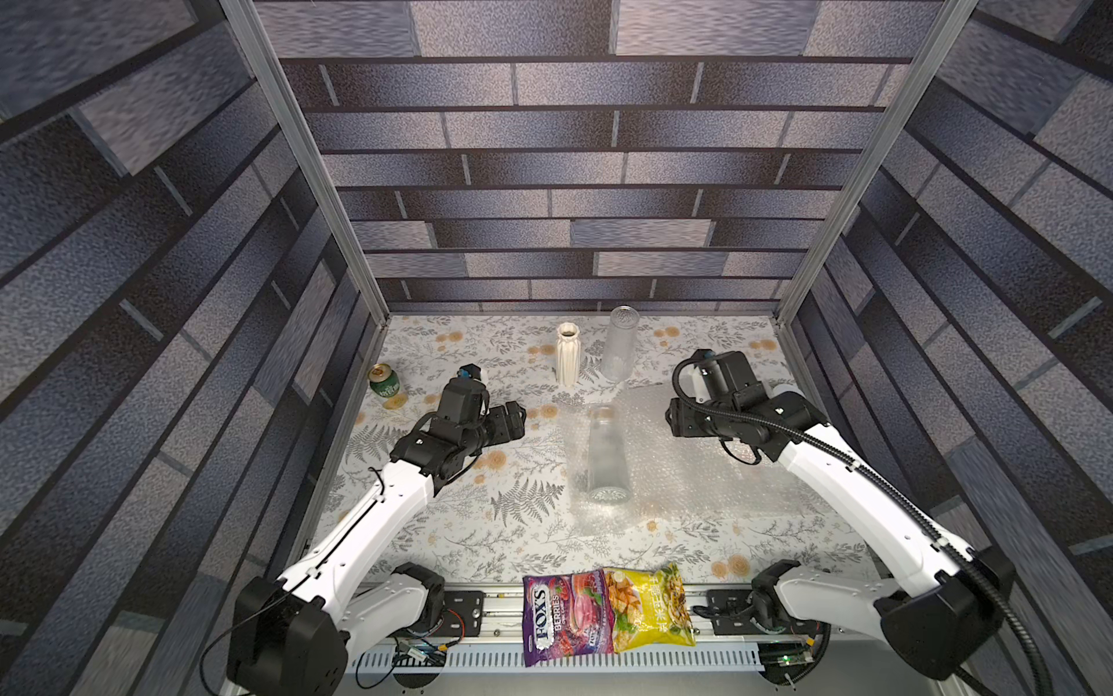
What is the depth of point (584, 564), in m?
0.811
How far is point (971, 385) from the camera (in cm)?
69.1
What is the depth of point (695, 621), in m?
0.747
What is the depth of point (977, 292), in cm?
68.1
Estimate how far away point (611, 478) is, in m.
0.866
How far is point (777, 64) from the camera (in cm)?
79.6
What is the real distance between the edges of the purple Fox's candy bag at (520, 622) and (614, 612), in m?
0.165
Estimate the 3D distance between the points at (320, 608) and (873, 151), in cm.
120.0
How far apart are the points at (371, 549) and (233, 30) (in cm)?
87.2
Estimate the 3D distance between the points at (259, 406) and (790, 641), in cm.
105.1
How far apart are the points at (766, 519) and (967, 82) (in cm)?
85.3
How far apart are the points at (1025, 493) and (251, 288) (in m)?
1.277
